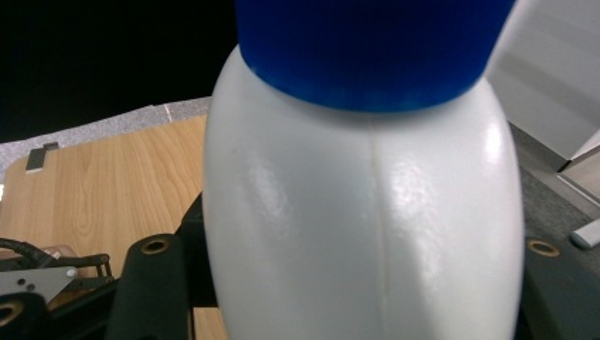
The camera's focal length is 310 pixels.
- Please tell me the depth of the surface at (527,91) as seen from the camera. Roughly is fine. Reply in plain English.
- It's about 1.40 metres away.
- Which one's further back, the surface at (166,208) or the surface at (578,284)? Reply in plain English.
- The surface at (166,208) is deeper.
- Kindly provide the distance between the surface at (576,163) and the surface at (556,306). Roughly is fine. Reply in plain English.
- It's about 1.87 metres.
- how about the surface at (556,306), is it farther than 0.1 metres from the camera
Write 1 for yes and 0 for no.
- 0
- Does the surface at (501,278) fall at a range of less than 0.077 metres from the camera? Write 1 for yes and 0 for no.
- 1
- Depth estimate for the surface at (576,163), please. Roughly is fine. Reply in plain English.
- It's about 1.44 metres away.
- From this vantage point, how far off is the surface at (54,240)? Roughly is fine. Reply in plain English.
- About 0.37 metres from the camera.
